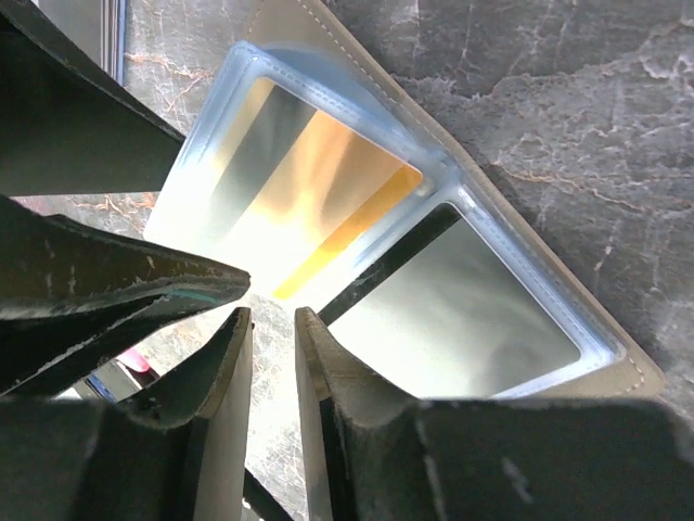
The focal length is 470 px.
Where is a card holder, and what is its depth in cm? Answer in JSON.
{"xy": [325, 192], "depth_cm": 14.1}
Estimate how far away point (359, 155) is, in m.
0.130
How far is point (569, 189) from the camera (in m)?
0.117
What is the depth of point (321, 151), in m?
0.132
